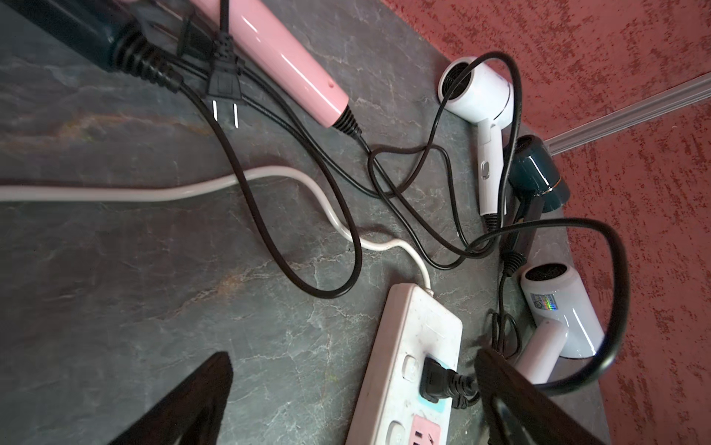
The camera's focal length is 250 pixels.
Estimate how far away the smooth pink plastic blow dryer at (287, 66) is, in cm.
18.2
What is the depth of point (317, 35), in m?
0.251
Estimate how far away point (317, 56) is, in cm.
24.5
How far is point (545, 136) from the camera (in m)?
0.666
